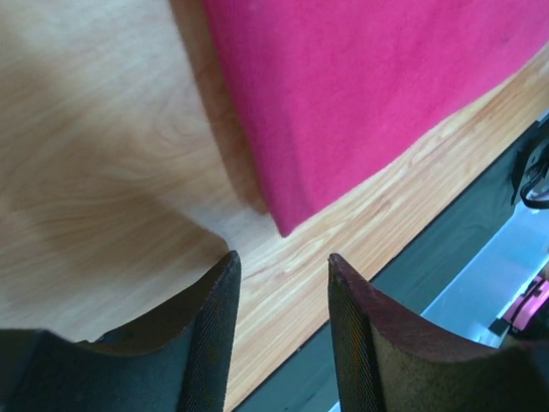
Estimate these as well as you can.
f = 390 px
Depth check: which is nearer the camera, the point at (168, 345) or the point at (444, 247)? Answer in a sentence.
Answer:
Of the point at (168, 345) and the point at (444, 247), the one in front from the camera's view is the point at (168, 345).
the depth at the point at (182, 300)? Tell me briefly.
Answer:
The point at (182, 300) sits 9.8 cm from the camera.
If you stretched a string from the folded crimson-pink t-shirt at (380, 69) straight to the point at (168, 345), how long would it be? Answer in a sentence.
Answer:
The segment joining the folded crimson-pink t-shirt at (380, 69) and the point at (168, 345) has a length of 10.9 cm.
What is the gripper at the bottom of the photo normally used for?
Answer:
It is normally used for grasping and moving objects.
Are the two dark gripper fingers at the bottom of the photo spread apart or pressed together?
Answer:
The two dark gripper fingers are spread apart.
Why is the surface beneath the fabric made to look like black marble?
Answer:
The surface beneath the fabric does not look like black marble; it has a light wood-grain appearance.
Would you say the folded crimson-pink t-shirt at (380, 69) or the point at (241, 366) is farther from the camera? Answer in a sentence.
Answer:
Measured from the camera, the farther of the folded crimson-pink t-shirt at (380, 69) and the point at (241, 366) is the point at (241, 366).
